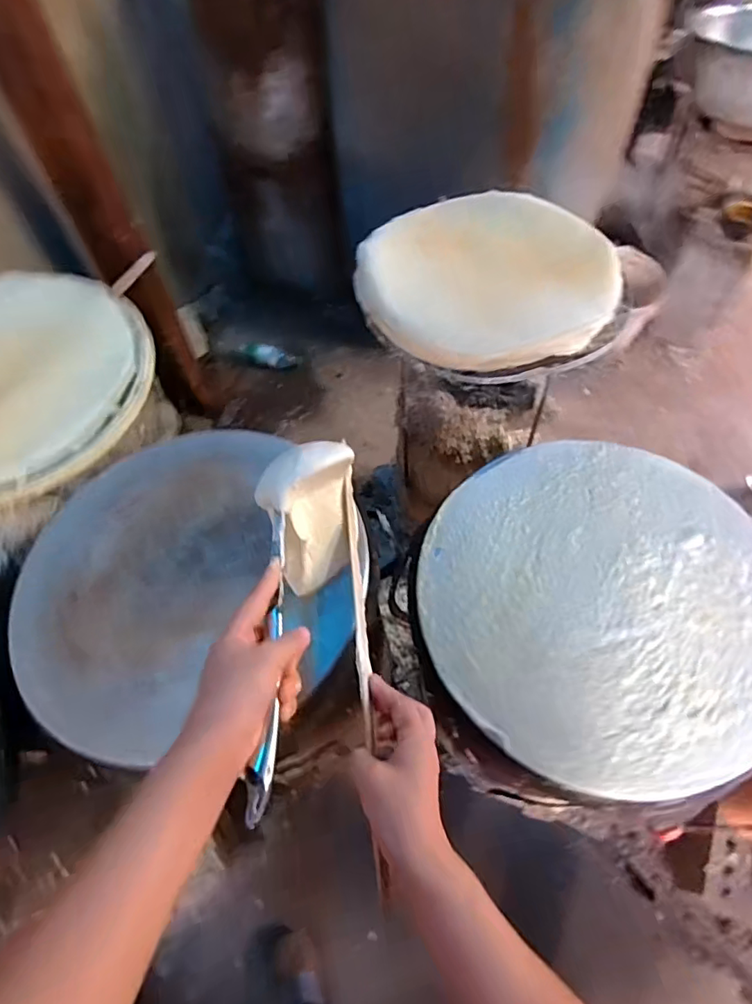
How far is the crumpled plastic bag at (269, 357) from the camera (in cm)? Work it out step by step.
Opposite edges: (239, 350), (299, 363)
Actual size ≈ 21.2 cm
Size in pixels = sqrt((299 - 239)^2 + (363 - 350)^2) = 61 px
Focal length ≈ 540 px
Depth = focal length * actual size / size in pixels = 540 * 21.2 / 61 = 187.7 cm
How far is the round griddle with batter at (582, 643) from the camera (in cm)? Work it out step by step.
Opposite edges: (595, 442), (595, 802)
Actual size ≈ 37.4 cm
Size in pixels = 802 - 442 = 360 px
Depth = focal length * actual size / size in pixels = 540 * 37.4 / 360 = 56.1 cm
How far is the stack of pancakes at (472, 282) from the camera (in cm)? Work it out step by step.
Opposite edges: (354, 282), (622, 282)
Actual size ≈ 39.7 cm
Size in pixels = 622 - 354 = 268 px
Depth = focal length * actual size / size in pixels = 540 * 39.7 / 268 = 80.0 cm
